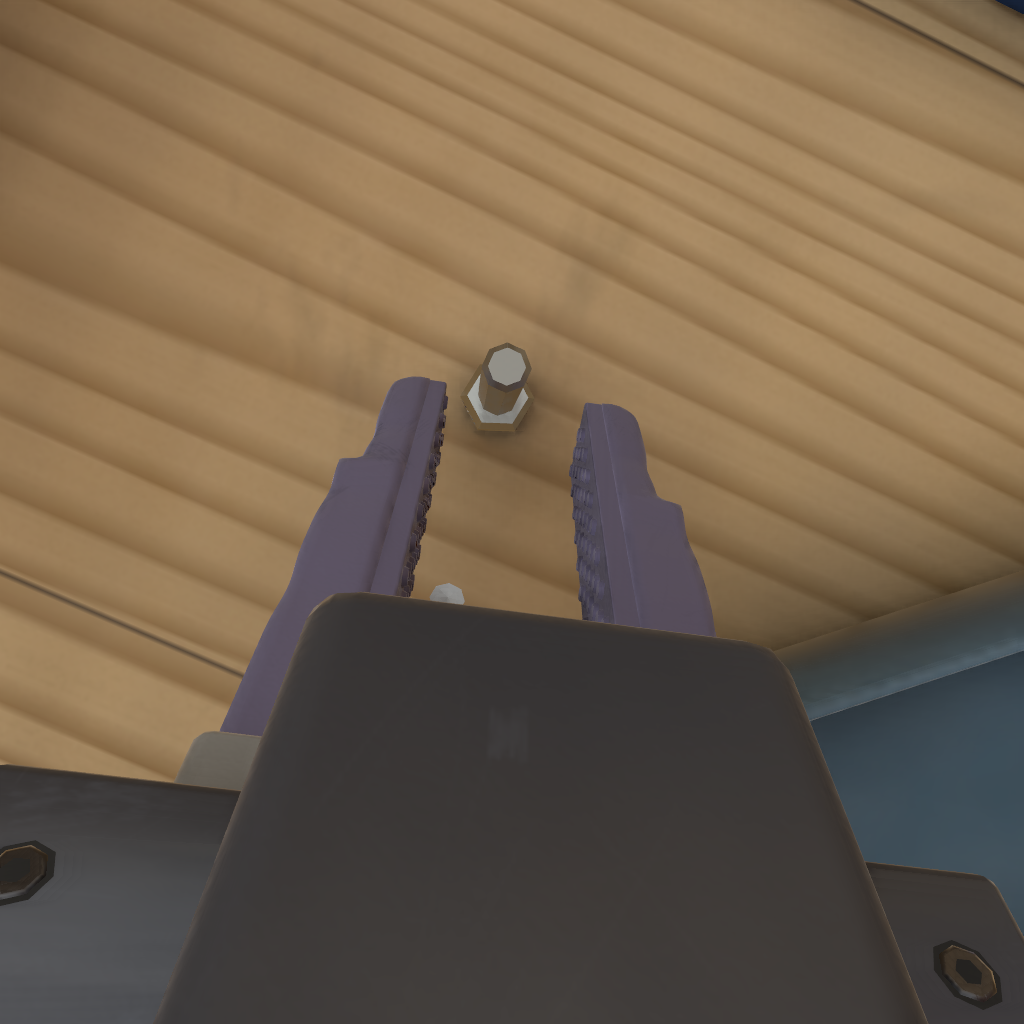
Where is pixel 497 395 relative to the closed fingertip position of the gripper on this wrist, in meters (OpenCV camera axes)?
(-0.003, -0.007, 0.000)

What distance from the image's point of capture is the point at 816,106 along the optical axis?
0.214m

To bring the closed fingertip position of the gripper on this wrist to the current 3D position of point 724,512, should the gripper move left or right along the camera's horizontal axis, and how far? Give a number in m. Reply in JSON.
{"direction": "right", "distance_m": 0.057}

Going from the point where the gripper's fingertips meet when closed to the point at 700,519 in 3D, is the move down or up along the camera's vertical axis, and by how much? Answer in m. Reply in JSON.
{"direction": "down", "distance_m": 0.020}

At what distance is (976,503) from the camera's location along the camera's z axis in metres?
0.218

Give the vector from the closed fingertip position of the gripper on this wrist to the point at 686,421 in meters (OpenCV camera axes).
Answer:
(0.047, -0.006, 0.045)

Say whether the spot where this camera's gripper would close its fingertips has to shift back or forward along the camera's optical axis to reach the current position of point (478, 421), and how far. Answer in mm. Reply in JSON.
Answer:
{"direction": "forward", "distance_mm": 36}

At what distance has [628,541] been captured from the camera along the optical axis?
4.71 inches

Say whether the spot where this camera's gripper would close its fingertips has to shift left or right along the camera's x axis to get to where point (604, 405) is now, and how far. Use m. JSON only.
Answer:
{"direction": "right", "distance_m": 0.019}

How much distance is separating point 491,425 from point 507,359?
0.047 m

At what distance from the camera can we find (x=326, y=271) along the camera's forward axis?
0.207 metres

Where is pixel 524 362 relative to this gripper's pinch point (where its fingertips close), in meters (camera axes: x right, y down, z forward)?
(0.003, -0.012, -0.009)

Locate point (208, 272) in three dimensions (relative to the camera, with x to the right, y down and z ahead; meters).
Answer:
(-0.078, -0.061, 0.205)

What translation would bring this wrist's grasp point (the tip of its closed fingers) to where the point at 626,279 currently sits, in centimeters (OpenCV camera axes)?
(3.1, -4.4, 4.4)

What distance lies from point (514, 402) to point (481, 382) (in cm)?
1.3

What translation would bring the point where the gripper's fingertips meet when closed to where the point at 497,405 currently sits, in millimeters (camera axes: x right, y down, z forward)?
(-3, -7, 15)

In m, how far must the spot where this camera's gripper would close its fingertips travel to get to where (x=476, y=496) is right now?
0.045

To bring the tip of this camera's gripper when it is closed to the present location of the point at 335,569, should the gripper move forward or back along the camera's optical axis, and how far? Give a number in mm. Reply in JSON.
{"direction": "back", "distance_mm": 64}

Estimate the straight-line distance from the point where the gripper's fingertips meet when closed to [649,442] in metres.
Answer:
0.058
